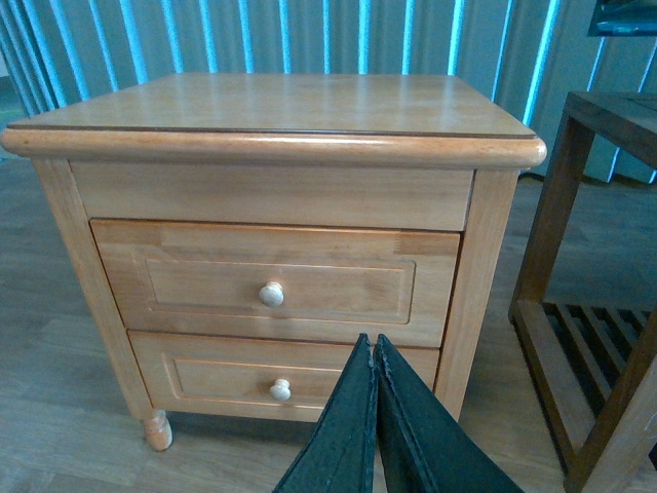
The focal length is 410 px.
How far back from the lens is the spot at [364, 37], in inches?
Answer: 58.0 inches.
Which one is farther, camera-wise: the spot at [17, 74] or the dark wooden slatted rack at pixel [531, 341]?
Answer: The spot at [17, 74].
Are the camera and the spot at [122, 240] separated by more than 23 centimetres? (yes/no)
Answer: Yes.
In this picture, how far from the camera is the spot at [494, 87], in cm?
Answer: 149.9 centimetres.
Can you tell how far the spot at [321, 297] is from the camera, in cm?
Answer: 43.5 centimetres.
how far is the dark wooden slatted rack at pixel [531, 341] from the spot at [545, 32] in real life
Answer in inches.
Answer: 45.6 inches.
